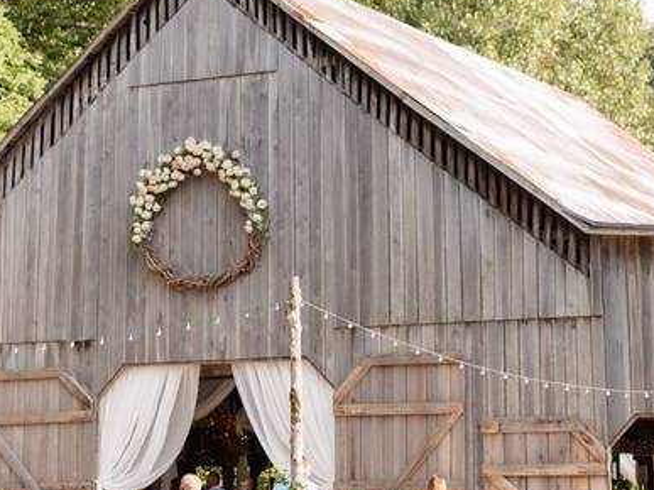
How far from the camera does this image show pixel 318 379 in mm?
23567

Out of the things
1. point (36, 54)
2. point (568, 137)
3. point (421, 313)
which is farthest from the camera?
point (36, 54)

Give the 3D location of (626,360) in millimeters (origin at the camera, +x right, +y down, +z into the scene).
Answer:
(3348, 1293, 21809)

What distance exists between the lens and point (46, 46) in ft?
139

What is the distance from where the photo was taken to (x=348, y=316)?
23511 mm

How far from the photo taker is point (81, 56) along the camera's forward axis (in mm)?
25449

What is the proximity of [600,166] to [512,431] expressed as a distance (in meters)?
6.81

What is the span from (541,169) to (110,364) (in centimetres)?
610

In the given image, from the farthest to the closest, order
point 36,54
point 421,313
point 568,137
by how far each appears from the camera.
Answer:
point 36,54 > point 568,137 > point 421,313

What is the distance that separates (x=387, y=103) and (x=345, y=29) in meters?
2.09

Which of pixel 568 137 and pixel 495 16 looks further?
pixel 495 16

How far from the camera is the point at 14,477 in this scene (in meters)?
25.2

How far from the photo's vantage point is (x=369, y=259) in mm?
23481

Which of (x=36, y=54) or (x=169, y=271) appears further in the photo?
(x=36, y=54)

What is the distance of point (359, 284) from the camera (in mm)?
23502

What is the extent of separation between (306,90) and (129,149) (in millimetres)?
2630

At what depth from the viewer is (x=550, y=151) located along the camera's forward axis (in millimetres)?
26114

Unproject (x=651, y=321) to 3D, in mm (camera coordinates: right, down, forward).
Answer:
(3617, 853, 21713)

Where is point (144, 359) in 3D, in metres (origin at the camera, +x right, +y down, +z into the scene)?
(-2.35, 1.47, 24.61)

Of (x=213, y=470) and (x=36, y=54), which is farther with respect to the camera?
(x=36, y=54)

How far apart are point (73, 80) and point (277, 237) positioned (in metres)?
3.91

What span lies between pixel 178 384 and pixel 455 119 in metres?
4.90

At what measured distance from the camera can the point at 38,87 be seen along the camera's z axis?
128 feet
